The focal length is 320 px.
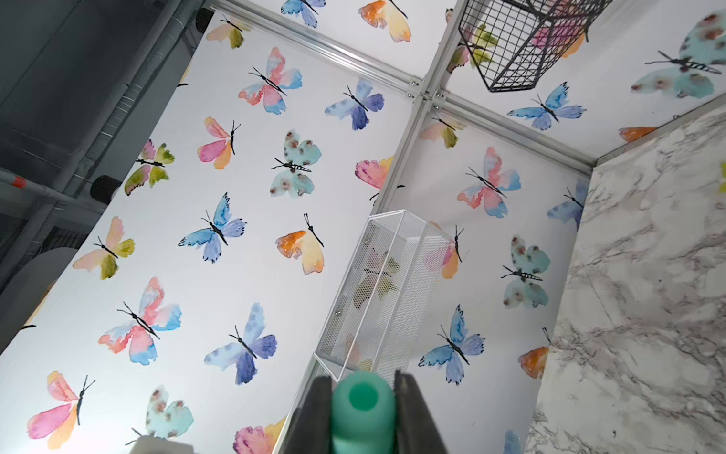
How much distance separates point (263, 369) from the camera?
626 millimetres

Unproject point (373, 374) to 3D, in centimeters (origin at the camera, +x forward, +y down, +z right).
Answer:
(8.6, 3.6, 0.3)

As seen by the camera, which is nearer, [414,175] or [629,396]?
[629,396]

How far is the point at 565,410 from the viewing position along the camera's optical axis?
52.1cm

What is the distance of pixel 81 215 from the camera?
6.606 ft

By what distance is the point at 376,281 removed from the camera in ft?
2.111

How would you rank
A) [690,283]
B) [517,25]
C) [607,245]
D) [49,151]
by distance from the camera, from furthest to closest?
[49,151] > [607,245] > [517,25] > [690,283]

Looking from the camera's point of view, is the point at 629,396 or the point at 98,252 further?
the point at 98,252

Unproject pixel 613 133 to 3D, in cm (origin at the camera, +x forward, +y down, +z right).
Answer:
(62.8, -17.0, 48.3)

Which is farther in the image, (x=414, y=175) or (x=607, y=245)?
(x=414, y=175)

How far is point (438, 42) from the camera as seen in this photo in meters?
0.604

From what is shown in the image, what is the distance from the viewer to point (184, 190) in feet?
2.231

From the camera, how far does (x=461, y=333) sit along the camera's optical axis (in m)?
0.671

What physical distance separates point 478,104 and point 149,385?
2.790 ft

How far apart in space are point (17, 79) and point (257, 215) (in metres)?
2.455

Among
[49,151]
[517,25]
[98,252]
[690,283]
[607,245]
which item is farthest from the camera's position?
[49,151]

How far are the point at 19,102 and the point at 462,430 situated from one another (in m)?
2.926

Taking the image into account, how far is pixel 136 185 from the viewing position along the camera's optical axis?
2.209 ft

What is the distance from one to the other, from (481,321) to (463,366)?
0.093 meters

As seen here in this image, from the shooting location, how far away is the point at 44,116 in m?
1.957

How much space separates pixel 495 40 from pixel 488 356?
0.556 meters

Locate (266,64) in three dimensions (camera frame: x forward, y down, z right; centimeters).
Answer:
(72.6, -35.3, -22.5)

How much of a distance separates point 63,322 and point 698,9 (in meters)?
1.098
